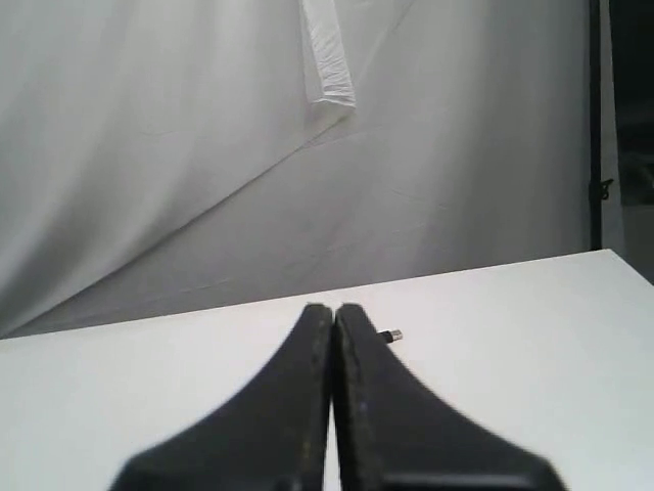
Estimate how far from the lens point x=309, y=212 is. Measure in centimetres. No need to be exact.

110 centimetres.

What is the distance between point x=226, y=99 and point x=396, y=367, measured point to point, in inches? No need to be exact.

40 inches.

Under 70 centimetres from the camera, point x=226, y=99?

Nope.

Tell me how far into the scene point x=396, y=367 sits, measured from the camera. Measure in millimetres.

86 millimetres.

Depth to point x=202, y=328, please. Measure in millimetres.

666 millimetres.

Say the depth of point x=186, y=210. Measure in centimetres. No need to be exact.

111 centimetres.

